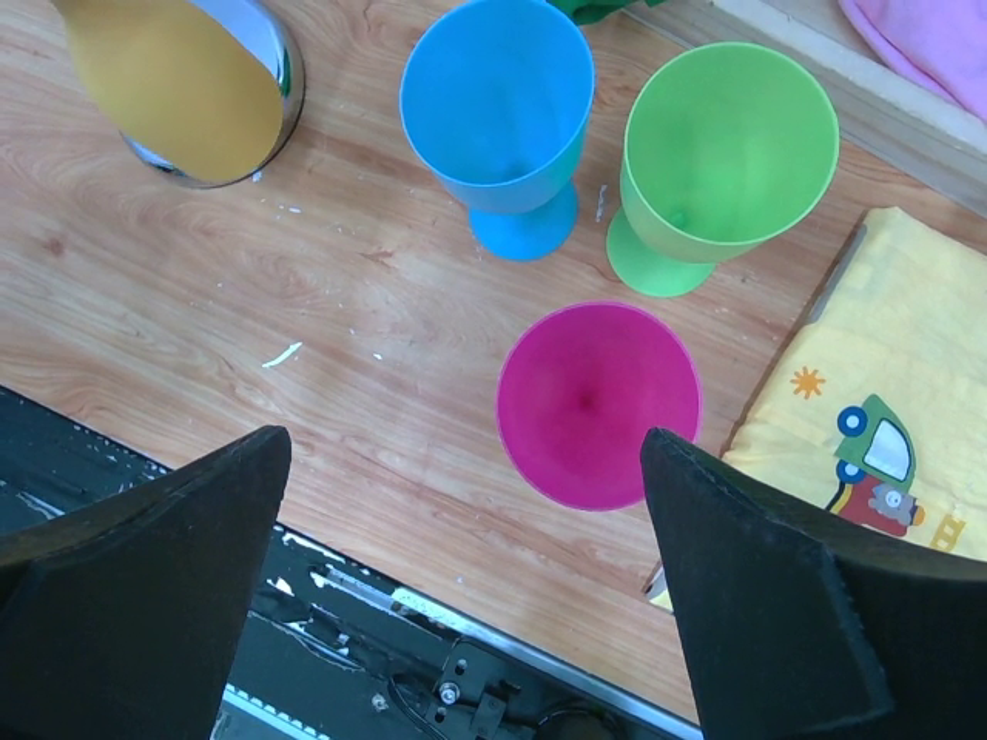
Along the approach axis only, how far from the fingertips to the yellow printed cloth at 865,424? Looks like 13 centimetres.
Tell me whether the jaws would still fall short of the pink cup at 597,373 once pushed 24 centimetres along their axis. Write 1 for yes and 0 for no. 0
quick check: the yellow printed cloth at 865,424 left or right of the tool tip right
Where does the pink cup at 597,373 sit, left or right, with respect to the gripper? Right, no doubt.
